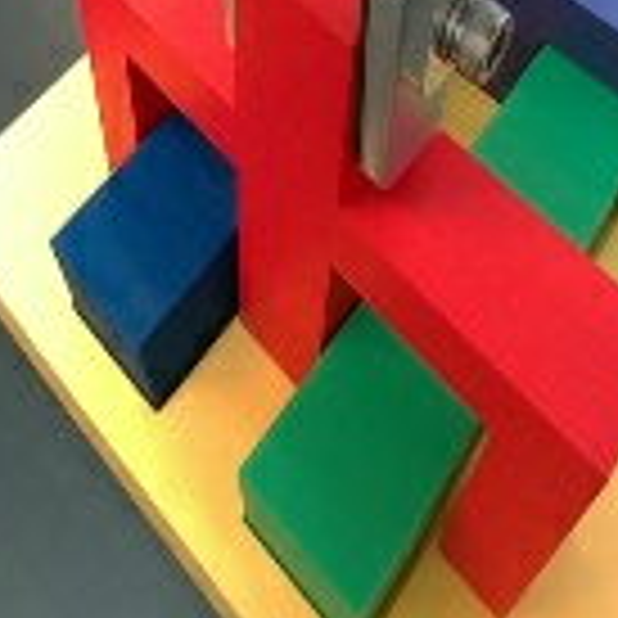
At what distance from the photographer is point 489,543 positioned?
0.164 m

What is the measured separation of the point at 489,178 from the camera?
147mm

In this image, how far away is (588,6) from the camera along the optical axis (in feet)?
0.652

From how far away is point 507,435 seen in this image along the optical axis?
137mm

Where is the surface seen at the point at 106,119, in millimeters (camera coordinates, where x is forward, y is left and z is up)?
(214, 63, 44)

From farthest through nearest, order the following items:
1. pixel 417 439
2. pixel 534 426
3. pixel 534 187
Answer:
pixel 534 187 → pixel 417 439 → pixel 534 426

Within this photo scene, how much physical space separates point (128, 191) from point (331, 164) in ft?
0.261

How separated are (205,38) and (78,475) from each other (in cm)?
13.8

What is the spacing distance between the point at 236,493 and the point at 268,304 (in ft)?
0.128

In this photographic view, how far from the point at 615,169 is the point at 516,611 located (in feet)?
0.306

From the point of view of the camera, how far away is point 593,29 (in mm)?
201

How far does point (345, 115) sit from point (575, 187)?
0.096 metres

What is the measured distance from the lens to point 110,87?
0.655ft

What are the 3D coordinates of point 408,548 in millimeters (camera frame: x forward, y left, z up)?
(160, -22, -39)

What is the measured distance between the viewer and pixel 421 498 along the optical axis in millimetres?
163

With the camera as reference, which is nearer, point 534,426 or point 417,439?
point 534,426

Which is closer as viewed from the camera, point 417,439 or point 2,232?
point 417,439

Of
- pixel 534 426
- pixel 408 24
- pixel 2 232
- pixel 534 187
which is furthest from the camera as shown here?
pixel 2 232

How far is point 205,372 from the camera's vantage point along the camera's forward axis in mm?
205

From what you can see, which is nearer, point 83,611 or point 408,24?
point 408,24

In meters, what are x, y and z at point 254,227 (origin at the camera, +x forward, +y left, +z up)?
(0.174, 0.013, 0.015)

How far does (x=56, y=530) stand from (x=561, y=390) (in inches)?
7.06

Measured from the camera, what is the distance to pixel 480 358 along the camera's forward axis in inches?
5.18
